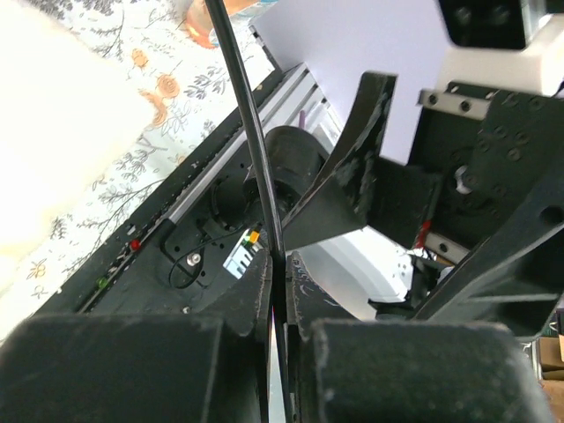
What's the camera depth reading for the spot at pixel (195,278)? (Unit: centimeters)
36.7 centimeters
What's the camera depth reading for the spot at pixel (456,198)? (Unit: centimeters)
19.9 centimeters
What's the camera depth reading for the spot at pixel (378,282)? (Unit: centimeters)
41.2 centimeters
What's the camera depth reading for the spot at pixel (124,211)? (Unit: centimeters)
33.1 centimeters
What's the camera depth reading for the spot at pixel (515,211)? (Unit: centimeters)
13.3 centimeters
